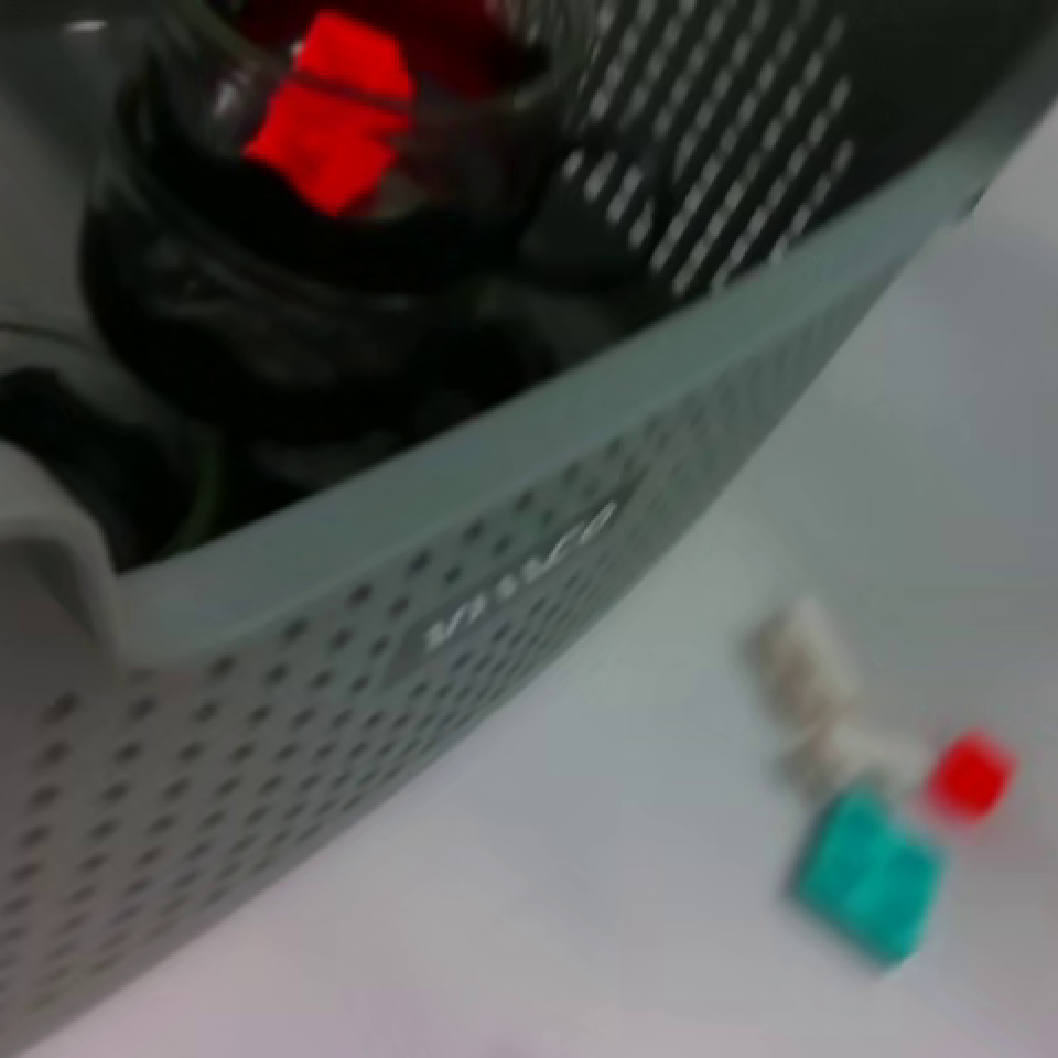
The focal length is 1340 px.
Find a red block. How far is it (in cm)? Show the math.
Location: (968, 781)
Edge pixels: (941, 758), (1001, 798)
Apparent span = √((1001 - 941)² + (798 - 758)²) = 72 px
Physical span ≈ 1.9 cm
Depth = focal length × physical span / apparent span = 1340 × 1.9 / 72 = 35.4 cm
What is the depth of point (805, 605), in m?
0.376
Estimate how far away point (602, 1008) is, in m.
0.296
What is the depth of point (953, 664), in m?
0.406
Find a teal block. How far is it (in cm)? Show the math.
Location: (871, 876)
Edge pixels: (816, 833), (929, 914)
Apparent span = √((929 - 816)² + (914 - 833)²) = 139 px
Physical span ≈ 3.4 cm
Depth = focal length × physical span / apparent span = 1340 × 3.4 / 139 = 32.8 cm
